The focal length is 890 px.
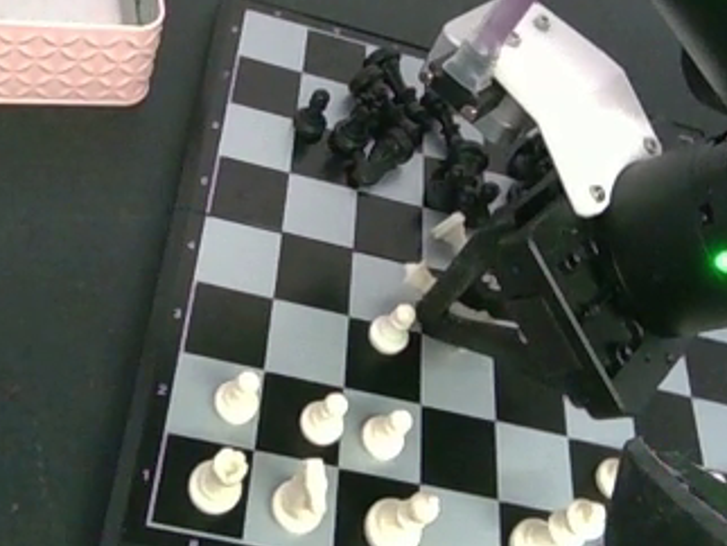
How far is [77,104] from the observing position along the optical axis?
0.385m

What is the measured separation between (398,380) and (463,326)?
33mm

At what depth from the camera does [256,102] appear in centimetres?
40.2

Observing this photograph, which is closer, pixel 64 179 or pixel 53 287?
pixel 53 287

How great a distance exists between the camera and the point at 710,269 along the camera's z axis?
25.5cm

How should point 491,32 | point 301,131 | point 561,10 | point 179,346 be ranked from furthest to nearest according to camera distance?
1. point 561,10
2. point 301,131
3. point 179,346
4. point 491,32

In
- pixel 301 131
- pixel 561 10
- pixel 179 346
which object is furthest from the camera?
pixel 561 10

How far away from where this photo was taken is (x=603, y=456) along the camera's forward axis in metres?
0.371

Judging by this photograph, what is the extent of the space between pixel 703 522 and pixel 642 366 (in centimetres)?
21.1

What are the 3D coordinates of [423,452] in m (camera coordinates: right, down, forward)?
(0.021, 0.066, 0.343)

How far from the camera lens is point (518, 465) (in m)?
0.354

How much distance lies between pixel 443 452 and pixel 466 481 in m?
0.013

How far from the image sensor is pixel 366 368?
1.154ft

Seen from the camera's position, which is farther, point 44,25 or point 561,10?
point 561,10

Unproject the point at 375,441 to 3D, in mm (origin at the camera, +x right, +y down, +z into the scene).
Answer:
(4, 61, 334)

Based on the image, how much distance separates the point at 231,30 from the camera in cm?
42.1

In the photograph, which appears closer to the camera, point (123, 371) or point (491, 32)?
point (491, 32)

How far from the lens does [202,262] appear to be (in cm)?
35.0

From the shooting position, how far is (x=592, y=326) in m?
0.276

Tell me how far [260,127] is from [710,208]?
207 mm

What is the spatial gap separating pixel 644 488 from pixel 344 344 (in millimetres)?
266

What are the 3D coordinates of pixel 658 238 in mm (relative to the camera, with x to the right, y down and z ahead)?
(84, -11, 264)

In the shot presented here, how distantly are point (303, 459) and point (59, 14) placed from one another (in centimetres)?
24.0
